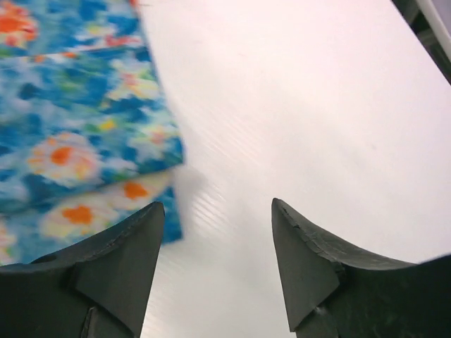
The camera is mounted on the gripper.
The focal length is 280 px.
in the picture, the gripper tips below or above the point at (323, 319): above
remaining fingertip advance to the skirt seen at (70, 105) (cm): 6.9
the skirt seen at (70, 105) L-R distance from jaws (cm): 9.7 left
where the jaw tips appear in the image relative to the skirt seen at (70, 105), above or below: below
